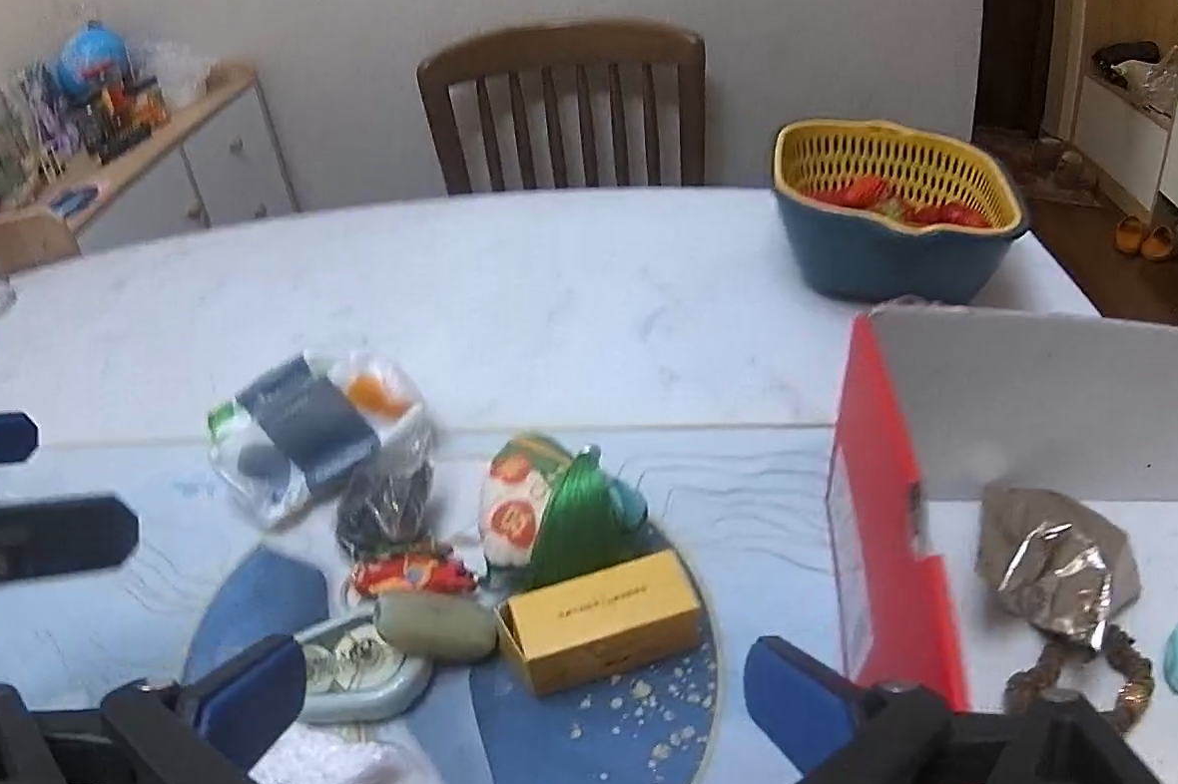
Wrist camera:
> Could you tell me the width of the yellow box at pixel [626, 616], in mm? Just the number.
42
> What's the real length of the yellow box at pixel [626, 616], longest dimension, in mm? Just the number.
77
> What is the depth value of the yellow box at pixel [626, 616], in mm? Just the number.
282
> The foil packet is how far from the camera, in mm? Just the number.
247
